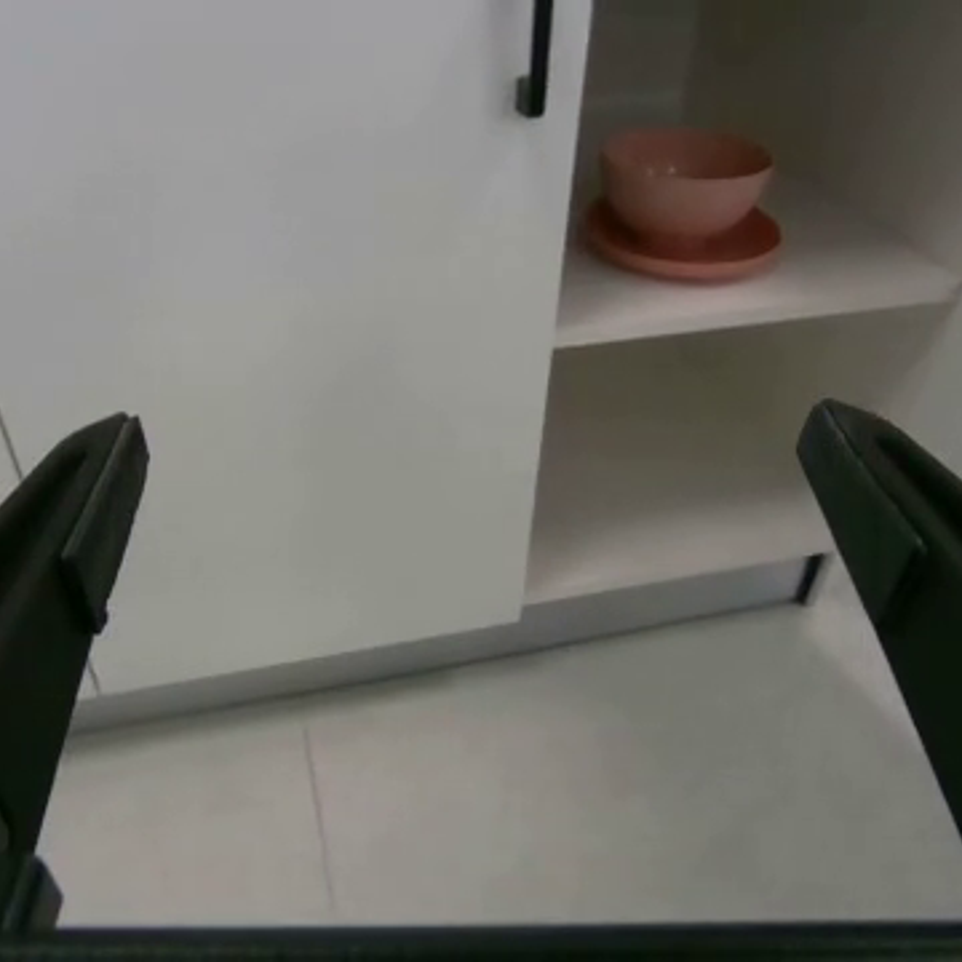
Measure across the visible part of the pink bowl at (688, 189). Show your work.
Physical size ≈ 12.6 cm
Edge pixels: (605, 189), (765, 189)
Size in pixels = 765 − 605 = 160 px
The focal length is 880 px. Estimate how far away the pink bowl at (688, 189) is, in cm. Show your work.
Depth = focal length × physical size / size in pixels = 880 × 12.6 / 160 = 69.3 cm
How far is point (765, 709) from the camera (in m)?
0.868
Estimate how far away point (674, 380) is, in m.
1.036
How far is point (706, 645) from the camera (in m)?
0.923
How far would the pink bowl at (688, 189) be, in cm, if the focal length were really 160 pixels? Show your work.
Depth = focal length × physical size / size in pixels = 160 × 12.6 / 160 = 12.6 cm
